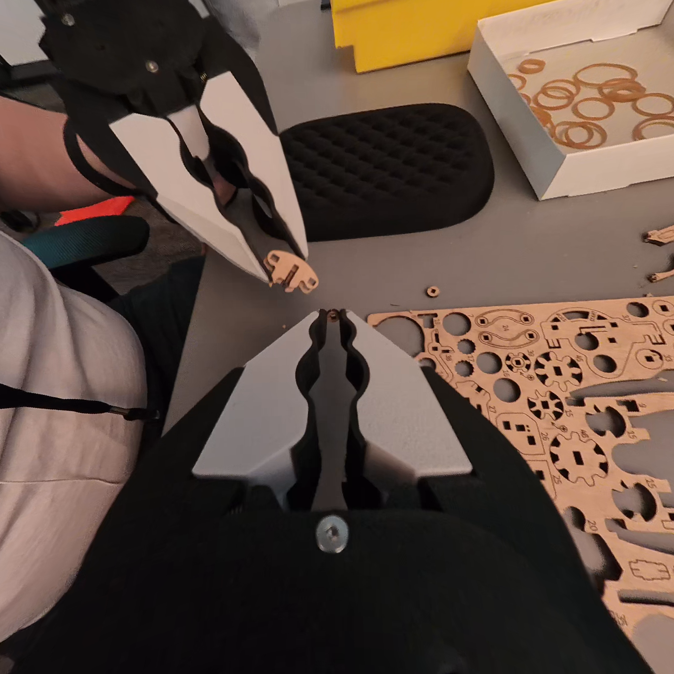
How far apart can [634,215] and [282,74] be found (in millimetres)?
372

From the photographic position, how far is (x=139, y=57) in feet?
0.451

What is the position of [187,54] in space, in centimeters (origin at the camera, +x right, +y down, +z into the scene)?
(-7.5, -14.2, 14.2)

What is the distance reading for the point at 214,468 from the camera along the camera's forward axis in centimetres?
6.5

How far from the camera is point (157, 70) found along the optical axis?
13.9cm

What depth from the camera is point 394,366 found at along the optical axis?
96 millimetres

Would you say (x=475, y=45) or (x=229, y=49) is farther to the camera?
(x=475, y=45)

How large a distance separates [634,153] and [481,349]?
6.09 inches

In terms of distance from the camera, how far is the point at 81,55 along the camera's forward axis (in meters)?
0.133

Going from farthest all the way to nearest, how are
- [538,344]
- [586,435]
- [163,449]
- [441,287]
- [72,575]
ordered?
1. [72,575]
2. [441,287]
3. [538,344]
4. [586,435]
5. [163,449]

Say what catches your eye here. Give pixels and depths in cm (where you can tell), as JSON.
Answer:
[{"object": "plate", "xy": [291, 271], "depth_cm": 15.6}, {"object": "yellow box", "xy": [401, 29], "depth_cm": 27.0}, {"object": "grey table", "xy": [401, 262], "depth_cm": 19.7}, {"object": "tiny wooden peg", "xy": [332, 314]}, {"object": "laser-cut wooden sheet", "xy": [547, 401], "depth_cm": 14.5}, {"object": "tiny loose washer", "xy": [432, 290], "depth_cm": 18.4}]

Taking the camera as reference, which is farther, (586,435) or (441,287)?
(441,287)

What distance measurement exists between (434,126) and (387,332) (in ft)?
0.575

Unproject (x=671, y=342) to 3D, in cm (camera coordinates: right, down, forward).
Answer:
(17.4, 0.3, 14.7)

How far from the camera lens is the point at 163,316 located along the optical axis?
0.370 metres

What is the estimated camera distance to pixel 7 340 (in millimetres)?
206

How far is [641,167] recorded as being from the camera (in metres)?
0.181

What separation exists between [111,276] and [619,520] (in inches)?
64.84
